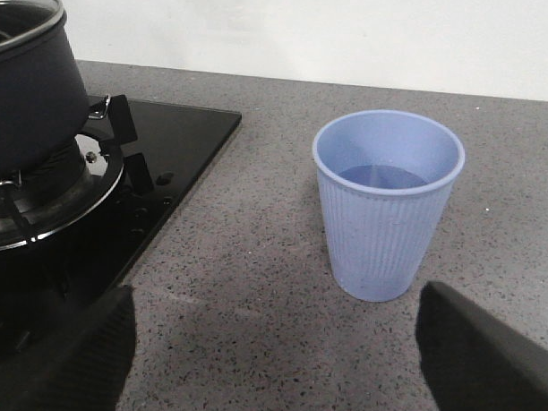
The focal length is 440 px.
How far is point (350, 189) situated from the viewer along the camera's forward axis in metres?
0.220

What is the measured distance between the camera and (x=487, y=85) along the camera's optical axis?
0.485 m

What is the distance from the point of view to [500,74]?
1.551 ft

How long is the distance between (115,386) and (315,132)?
1.259ft

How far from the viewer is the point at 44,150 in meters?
0.329

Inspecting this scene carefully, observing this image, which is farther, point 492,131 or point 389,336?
point 492,131

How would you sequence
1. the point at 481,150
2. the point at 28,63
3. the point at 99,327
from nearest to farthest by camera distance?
the point at 99,327
the point at 28,63
the point at 481,150

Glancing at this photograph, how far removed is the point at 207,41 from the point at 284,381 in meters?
0.442

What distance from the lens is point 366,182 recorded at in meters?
0.284

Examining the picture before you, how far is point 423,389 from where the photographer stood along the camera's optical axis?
9.81 inches

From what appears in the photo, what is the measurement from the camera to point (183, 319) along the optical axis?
0.965 feet

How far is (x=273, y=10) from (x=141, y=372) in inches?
16.15

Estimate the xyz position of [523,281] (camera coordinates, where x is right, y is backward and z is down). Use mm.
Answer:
(169, -299, 52)

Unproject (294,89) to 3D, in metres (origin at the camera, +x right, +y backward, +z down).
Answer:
(0.025, -0.532, -0.142)

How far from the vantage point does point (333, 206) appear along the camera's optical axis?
24.4 centimetres

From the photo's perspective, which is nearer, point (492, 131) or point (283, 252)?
point (283, 252)

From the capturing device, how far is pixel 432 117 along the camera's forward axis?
1.508ft

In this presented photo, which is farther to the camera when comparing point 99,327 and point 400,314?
point 400,314

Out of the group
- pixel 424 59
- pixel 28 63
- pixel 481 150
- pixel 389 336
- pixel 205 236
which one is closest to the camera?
pixel 389 336

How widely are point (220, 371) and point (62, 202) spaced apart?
0.665 feet

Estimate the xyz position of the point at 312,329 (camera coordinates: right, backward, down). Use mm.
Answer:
(25, -281, 79)

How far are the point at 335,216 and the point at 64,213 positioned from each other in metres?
0.233

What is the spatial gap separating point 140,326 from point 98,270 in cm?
5.9
